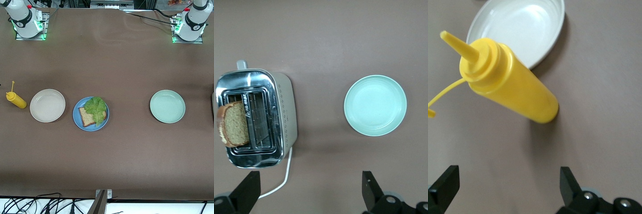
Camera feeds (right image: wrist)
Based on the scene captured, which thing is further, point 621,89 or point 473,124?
point 473,124

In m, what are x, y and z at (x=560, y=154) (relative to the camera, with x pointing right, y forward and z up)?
(0.034, 0.238, -0.065)

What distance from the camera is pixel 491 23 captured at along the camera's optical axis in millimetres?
345

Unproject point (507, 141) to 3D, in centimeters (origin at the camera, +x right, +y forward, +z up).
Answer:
(-4.5, 27.6, -5.7)

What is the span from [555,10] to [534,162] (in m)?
0.24

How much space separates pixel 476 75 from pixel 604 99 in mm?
171

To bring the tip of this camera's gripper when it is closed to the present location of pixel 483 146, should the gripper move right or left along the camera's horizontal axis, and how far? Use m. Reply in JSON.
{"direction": "left", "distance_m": 0.066}

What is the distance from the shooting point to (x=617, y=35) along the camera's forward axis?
244 mm

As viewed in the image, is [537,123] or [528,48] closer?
[537,123]

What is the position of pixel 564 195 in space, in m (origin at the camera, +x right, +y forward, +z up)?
(0.023, 0.135, -0.069)

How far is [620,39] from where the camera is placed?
0.792ft

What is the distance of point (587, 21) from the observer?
267mm

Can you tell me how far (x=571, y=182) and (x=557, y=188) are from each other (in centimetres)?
12.1

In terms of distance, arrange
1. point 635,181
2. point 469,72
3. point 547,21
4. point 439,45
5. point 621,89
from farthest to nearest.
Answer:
point 439,45 > point 547,21 > point 621,89 > point 635,181 > point 469,72

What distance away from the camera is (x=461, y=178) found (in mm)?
296

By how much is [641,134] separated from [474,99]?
10.73 inches

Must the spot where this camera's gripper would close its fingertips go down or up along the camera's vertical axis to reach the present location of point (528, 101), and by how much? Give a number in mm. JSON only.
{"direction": "up", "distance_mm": 66}

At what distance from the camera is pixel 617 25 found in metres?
0.25

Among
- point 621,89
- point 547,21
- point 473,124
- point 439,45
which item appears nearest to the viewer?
point 621,89

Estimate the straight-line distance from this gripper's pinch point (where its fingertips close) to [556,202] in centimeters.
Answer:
10.2

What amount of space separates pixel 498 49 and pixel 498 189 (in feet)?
0.72

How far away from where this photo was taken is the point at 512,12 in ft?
1.08

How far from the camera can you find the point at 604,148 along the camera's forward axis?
219 mm

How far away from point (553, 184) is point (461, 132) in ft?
0.65

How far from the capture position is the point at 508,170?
26.3 centimetres

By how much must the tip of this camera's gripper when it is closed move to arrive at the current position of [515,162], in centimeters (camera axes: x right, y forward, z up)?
(-0.8, 10.0, -2.5)

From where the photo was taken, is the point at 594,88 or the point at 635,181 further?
the point at 594,88
